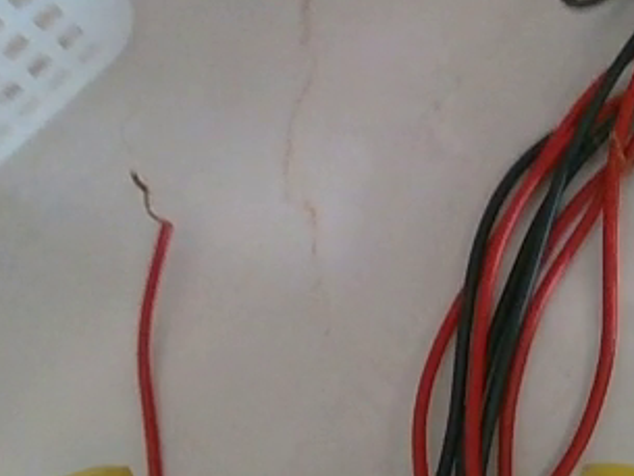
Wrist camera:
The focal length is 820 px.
> From this vantage point, how far off is the point at column 271, row 225? Use m.
around 0.216 m
> The point at column 289, row 173 and the point at column 271, row 225: distance? Use m.
around 0.015 m
> The point at column 601, row 117: more than 0.41 m from the lens or not? Answer yes or no.
no
> Give an estimate of the distance between the point at column 156, row 129 and the point at column 173, row 15. Use m.
around 0.037 m
> Say whether the point at column 173, row 15 is located less than 0.14 m from the camera that shot this. Answer yes or no.
no
> How far away does the point at column 156, row 129 sit from the point where this was shot? Use m.
around 0.233 m
